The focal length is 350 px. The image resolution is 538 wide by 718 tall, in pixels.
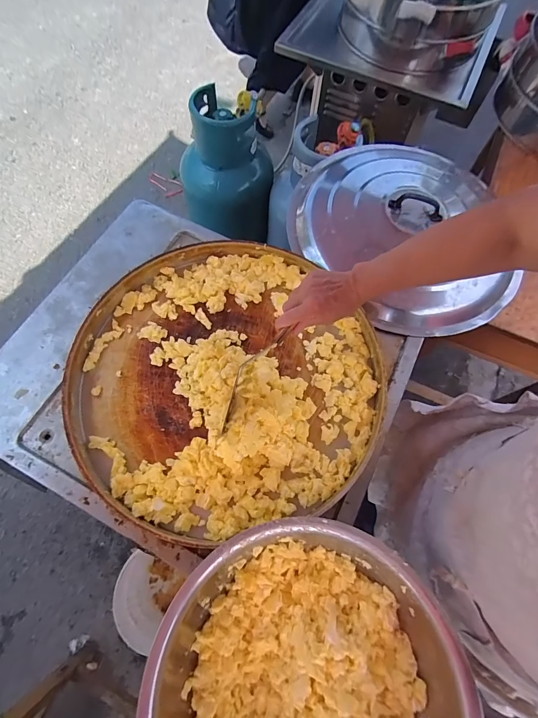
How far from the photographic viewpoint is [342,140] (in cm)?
104.8

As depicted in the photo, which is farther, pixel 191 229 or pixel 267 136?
pixel 267 136

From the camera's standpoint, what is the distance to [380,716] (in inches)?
17.83

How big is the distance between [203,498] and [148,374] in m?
0.243

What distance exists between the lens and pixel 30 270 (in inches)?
58.74

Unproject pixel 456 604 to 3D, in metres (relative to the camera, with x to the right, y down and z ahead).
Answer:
(0.258, 0.339, 0.481)

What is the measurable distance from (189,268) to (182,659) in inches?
25.87

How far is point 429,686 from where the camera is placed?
0.466 meters

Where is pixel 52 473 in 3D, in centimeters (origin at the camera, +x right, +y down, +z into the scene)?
(-37.7, 19.9, 60.6)

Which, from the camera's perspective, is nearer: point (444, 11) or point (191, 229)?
point (191, 229)

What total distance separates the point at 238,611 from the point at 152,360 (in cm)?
43.0

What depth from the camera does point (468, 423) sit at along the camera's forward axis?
611 mm

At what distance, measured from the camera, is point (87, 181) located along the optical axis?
5.496 ft

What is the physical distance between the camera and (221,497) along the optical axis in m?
0.553

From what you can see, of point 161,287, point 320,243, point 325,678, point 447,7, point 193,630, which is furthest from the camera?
point 447,7

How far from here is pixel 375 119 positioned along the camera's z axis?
1243mm

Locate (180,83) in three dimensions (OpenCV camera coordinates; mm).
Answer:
(-463, -1438, 1818)

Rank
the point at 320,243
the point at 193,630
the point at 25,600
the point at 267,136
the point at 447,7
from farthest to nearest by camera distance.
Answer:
the point at 267,136 > the point at 25,600 > the point at 447,7 > the point at 320,243 > the point at 193,630

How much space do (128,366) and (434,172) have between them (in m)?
0.840

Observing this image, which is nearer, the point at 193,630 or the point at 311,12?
the point at 193,630

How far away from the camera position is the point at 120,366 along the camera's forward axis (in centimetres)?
64.9

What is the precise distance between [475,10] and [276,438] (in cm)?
128.2

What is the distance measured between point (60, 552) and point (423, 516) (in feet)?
3.774
